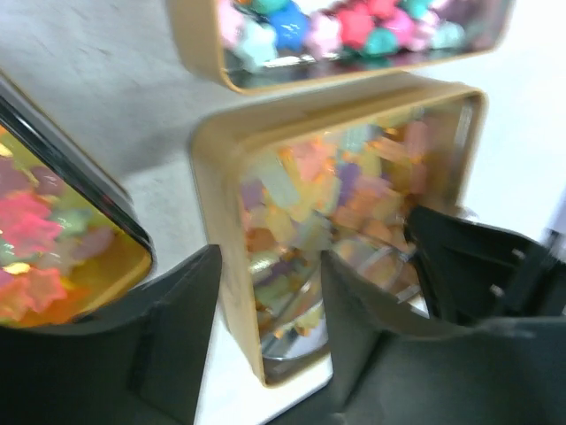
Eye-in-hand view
Is the spot at pixel column 519, row 140 in front of the spot at pixel column 301, row 28, as seen from the camera? Answer yes or no. Answer: No.
Is the spot at pixel column 328, row 95 in front of the spot at pixel column 70, row 48, as seen from the camera? Answer yes or no. Answer: No.
Is the spot at pixel column 340, row 336 in front of the spot at pixel column 17, row 200, as seen from the camera? Answer yes or no. Answer: Yes.
Say how far the spot at pixel column 328, row 95 is from the spot at pixel column 70, row 48. (Unit: mm) Just the number. Answer: 131
